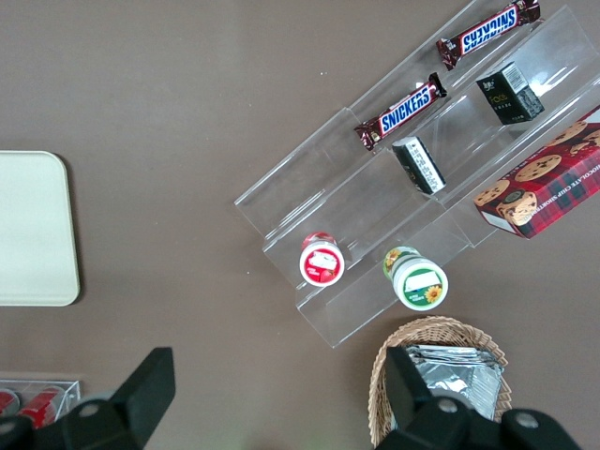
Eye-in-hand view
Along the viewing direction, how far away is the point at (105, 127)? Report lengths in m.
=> 0.571 m
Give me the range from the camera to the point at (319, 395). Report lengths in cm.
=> 66.1 cm
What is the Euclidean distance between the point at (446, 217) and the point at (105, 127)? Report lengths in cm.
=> 53.2 cm
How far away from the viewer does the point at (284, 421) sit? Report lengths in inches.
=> 26.3 in
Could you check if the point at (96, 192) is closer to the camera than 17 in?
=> no
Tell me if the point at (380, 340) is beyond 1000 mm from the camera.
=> no
